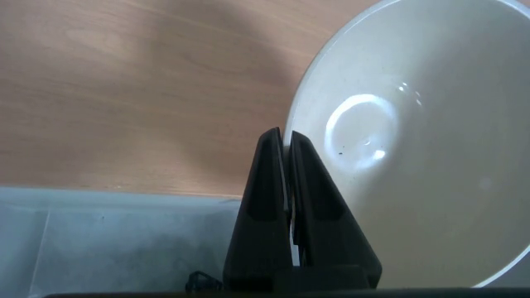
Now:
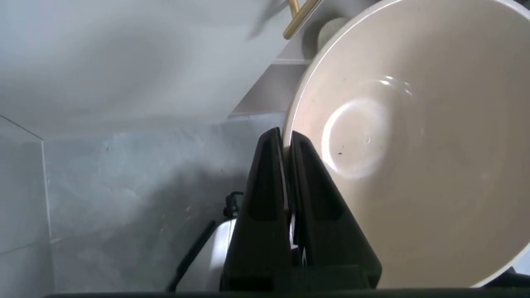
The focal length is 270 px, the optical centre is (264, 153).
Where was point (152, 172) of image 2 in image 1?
[134, 244]
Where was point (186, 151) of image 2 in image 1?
[169, 229]
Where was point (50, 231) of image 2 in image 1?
[31, 285]
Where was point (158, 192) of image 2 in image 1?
[135, 263]
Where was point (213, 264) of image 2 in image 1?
out of view
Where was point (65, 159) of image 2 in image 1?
[65, 222]
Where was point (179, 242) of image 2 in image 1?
out of view
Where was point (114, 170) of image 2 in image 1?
[102, 238]
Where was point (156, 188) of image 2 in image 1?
[134, 259]
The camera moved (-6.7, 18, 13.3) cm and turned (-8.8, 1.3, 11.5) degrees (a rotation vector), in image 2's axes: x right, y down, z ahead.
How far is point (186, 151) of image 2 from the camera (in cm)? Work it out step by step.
Same point in image 1: (169, 229)
Lens distortion: small
Corrected for the turn = (169, 229) rotated by (8.8, -1.3, -11.5) degrees = (178, 204)
Disparity in y = 204 - 151 = 53 px
Pixels from centre = 204 - 153 = 51 px
Depth = (focal length × move down - pixels from centre × move ahead) / disparity = (270 × 18 - 51 × 13.3) / 53 = (4860 - 678.3) / 53 = 4181.7 / 53 = 78.9 cm
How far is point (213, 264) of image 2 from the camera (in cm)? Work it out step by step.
Same point in image 1: out of view, so can't triangulate
Depth by eye ≈ 52.8 cm
